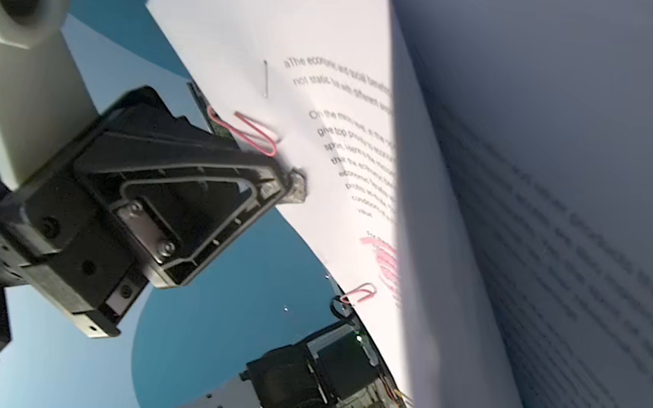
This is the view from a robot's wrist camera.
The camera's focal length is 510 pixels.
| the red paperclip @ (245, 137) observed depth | 9.1 in |
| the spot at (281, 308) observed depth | 36.5 in |
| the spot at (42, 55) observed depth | 8.4 in |
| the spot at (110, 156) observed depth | 8.9 in |
